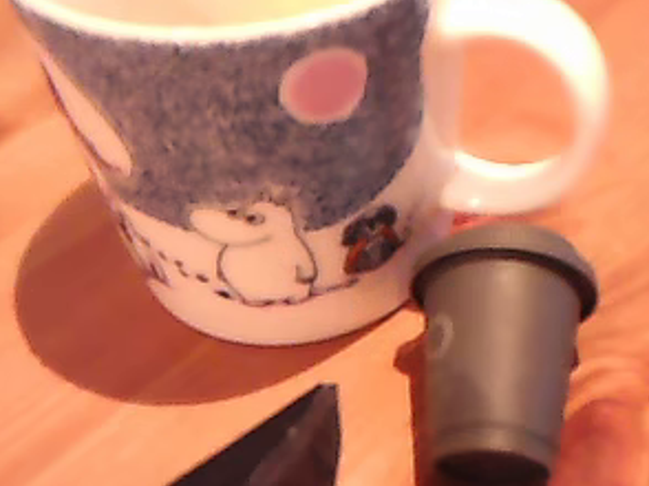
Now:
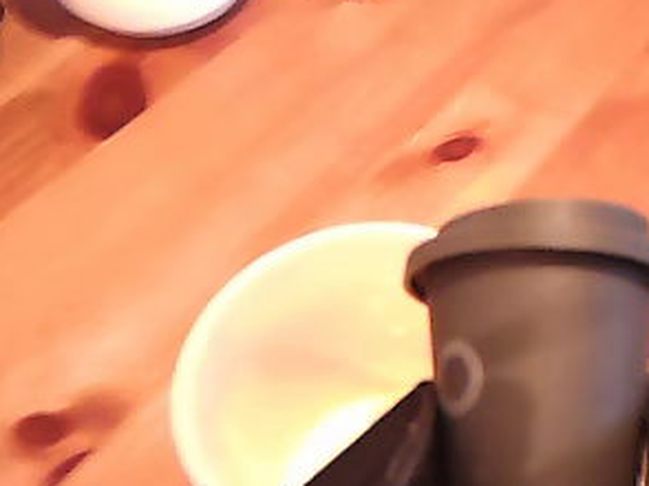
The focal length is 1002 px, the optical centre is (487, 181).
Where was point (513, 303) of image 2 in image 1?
moved
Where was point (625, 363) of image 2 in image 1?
moved
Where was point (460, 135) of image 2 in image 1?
out of view
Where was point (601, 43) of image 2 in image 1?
out of view
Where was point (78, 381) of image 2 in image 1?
out of view
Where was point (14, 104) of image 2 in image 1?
out of view
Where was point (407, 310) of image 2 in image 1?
out of view
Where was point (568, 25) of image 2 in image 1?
out of view
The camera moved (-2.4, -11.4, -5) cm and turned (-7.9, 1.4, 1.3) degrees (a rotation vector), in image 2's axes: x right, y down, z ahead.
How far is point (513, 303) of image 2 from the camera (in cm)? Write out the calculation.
Match in image 1: it moved, so can't triangulate
Depth by eye ≈ 11.4 cm
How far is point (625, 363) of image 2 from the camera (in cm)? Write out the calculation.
Match in image 1: it moved, so can't triangulate
Depth by eye ≈ 11.6 cm
